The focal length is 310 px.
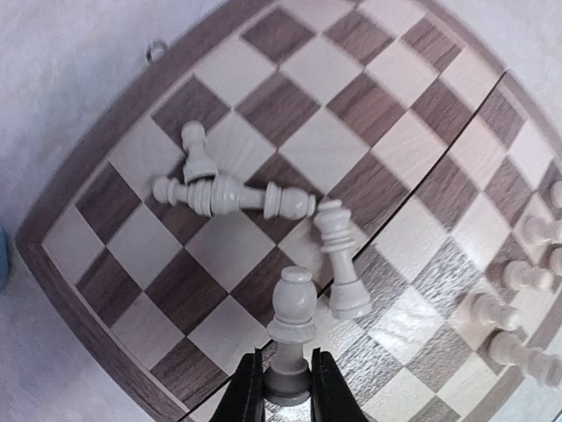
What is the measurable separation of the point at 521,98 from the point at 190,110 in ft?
0.623

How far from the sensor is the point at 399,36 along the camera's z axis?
14.2 centimetres

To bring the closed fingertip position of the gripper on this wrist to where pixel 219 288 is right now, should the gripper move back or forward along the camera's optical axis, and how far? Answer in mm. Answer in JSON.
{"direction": "forward", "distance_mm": 41}

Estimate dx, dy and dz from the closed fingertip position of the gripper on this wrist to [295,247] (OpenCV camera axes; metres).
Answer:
(0.005, -0.035, 0.042)

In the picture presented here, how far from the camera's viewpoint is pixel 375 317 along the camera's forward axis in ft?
0.439

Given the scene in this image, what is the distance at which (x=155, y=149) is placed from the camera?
0.459ft

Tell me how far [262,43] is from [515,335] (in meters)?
0.213

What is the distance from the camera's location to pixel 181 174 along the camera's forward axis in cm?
13.9

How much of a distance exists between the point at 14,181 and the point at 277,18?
209 mm

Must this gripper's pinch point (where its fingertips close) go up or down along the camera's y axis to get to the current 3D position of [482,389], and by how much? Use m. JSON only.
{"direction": "down", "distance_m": 0.051}

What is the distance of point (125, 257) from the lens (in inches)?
5.38

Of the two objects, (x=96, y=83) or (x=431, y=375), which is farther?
(x=96, y=83)

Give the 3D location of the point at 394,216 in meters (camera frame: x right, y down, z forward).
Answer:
(0.052, 0.002, 0.136)

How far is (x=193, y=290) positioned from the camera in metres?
0.135

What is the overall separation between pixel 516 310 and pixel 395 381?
6.8cm

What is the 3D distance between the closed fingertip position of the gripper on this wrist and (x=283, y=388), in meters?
0.013

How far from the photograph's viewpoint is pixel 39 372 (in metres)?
0.157

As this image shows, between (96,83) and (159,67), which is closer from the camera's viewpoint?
(159,67)

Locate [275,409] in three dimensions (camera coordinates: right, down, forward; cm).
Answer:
(-0.3, 9.7, 13.1)

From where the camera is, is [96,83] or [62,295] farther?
[96,83]

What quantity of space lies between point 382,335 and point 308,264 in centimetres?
5.0

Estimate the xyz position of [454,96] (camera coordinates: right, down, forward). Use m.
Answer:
(0.091, -0.061, 0.140)

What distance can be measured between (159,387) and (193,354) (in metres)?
0.029

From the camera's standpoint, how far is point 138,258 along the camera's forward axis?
137 mm

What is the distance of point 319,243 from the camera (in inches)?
5.33
